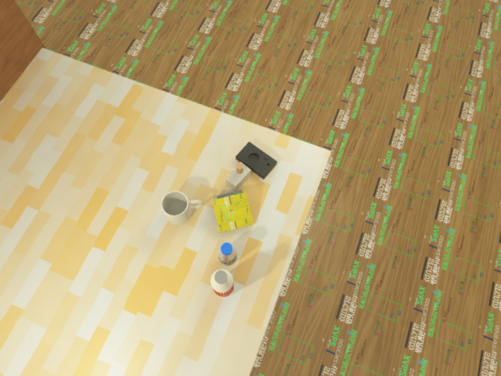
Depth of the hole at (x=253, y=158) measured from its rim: 0.9 centimeters
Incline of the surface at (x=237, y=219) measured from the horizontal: 28°
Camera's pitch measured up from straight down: 22°
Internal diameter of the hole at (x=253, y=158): 3.2 centimeters
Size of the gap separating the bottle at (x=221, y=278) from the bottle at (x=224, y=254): 3.0 centimeters
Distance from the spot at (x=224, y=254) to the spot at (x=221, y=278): 9.7 centimeters
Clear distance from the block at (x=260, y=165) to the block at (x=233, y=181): 1.4 centimeters
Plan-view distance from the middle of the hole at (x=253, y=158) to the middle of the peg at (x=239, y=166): 6.8 centimeters
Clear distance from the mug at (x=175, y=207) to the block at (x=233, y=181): 9.6 centimeters
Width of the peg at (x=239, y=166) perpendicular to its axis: 1.9 centimeters
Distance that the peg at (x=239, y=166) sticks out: 3.3 centimeters
